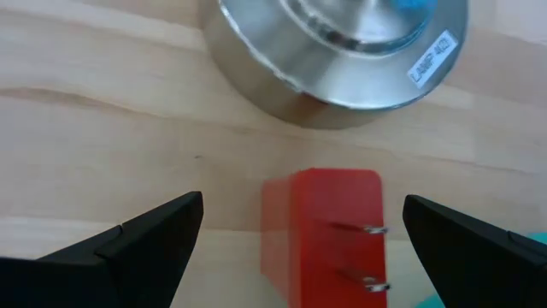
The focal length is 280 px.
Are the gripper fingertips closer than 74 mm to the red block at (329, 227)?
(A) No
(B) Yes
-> B
